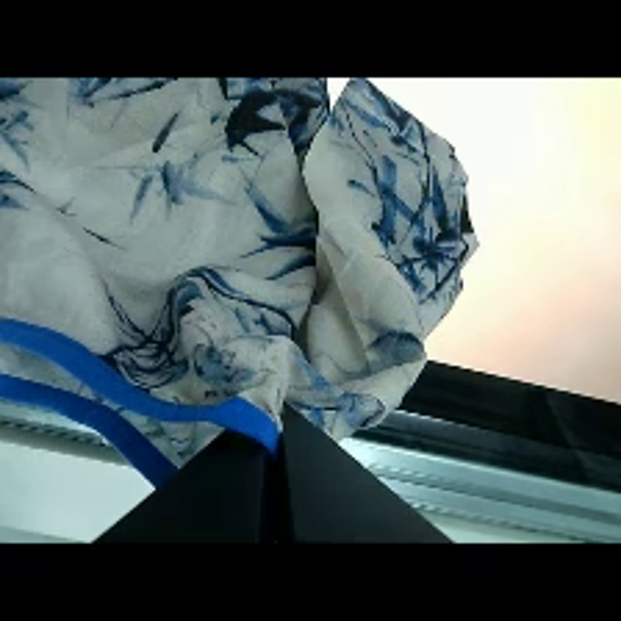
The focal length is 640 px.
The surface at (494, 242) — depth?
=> Approximately 0.348 m
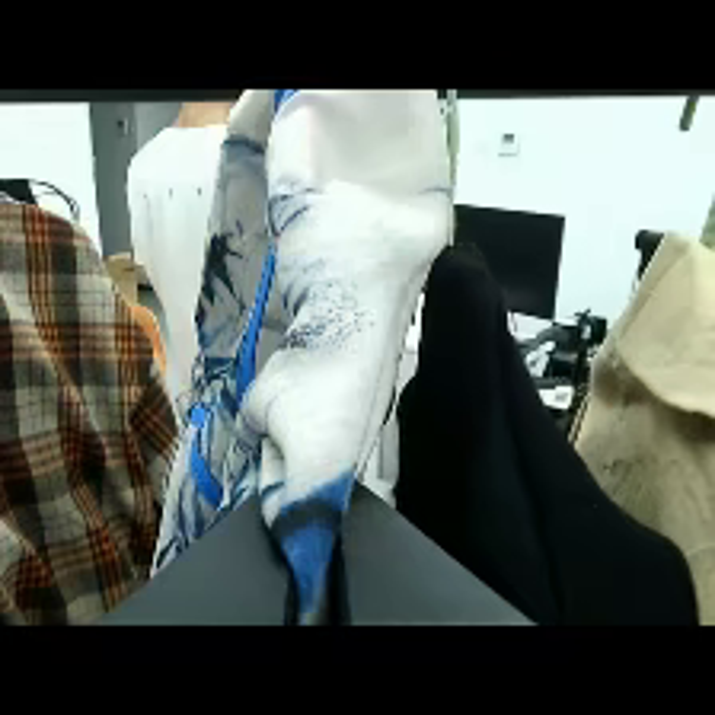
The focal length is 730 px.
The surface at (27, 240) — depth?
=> Approximately 0.888 m
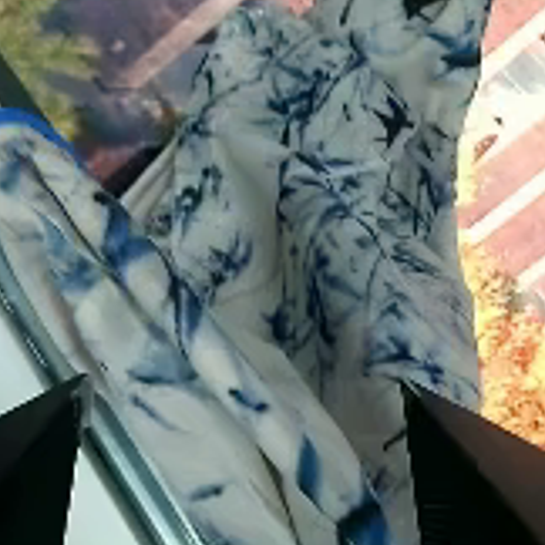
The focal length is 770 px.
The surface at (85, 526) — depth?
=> Approximately 0.512 m
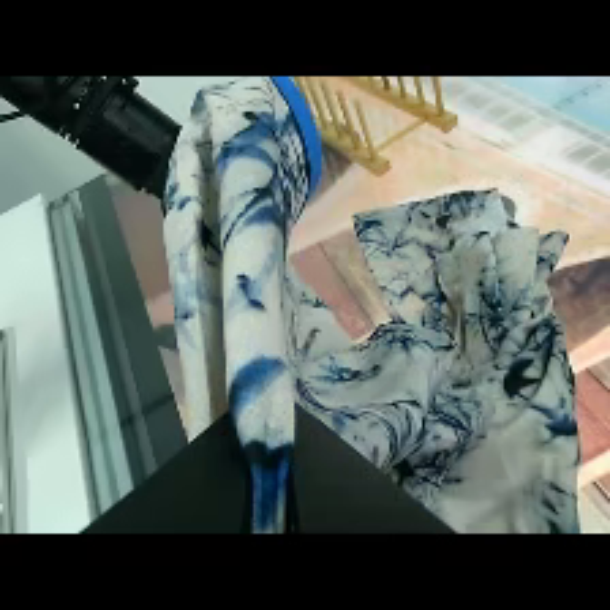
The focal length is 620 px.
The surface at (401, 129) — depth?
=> Approximately 0.801 m
